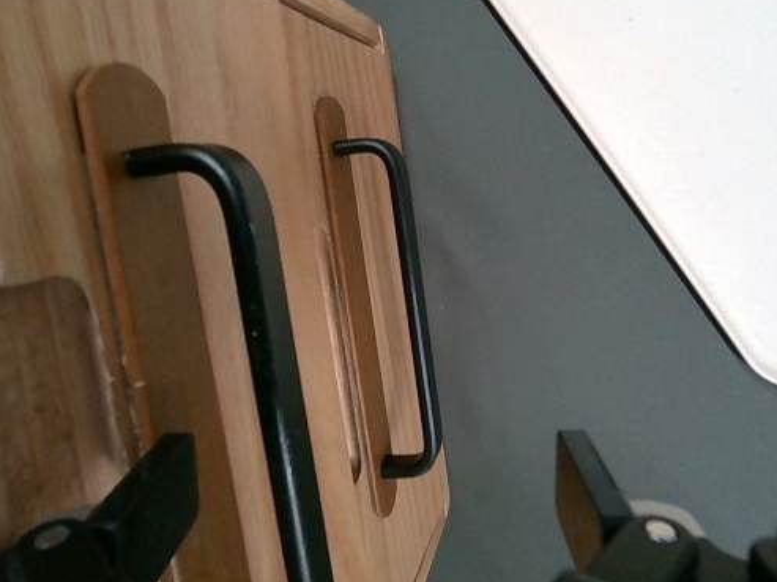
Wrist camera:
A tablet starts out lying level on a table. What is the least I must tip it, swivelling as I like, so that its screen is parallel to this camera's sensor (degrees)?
22 degrees

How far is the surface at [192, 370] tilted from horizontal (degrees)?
90 degrees

